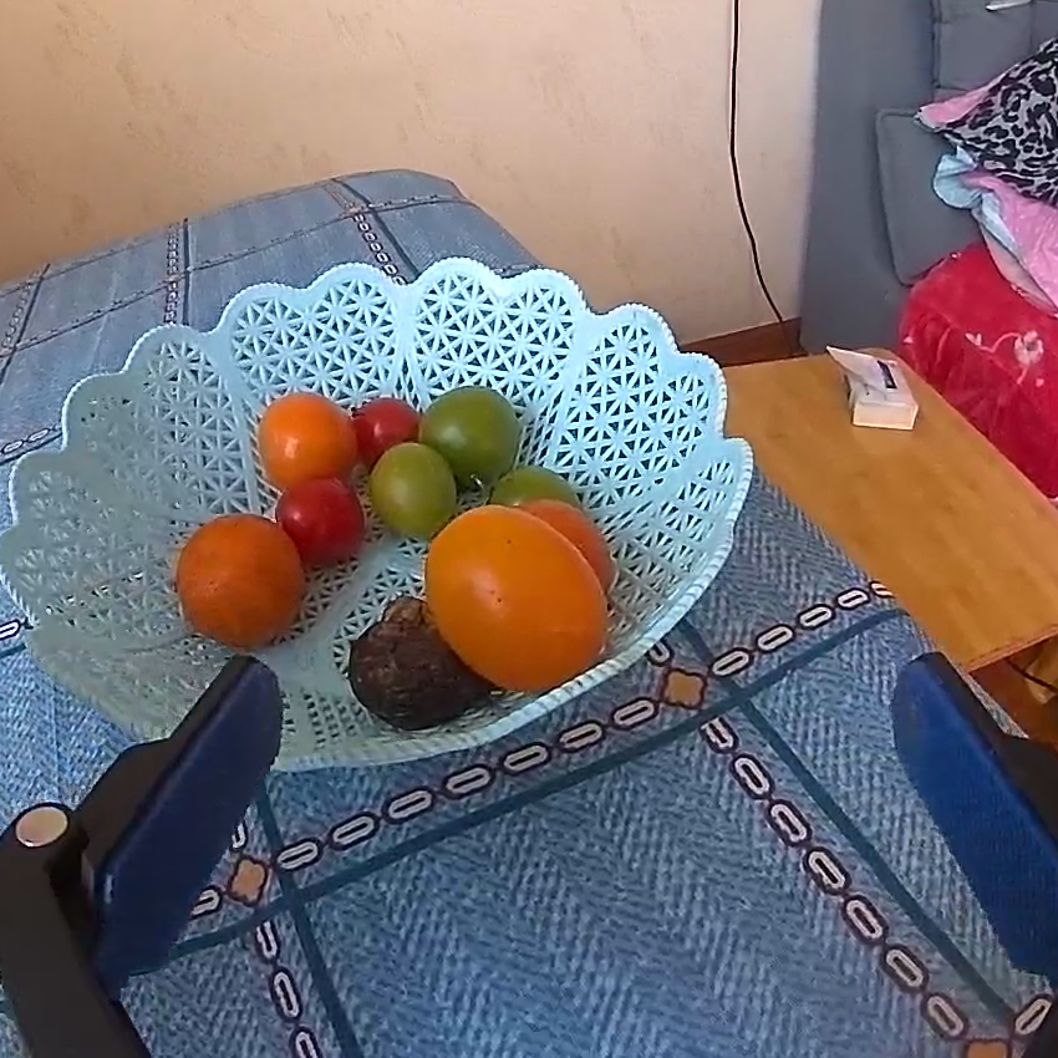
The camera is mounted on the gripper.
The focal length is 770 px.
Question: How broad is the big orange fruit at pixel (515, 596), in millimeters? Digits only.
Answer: 36

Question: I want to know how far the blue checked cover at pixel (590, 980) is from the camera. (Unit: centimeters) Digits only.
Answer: 13.5

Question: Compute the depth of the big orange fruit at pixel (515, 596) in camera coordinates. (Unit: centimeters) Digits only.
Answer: 15.7

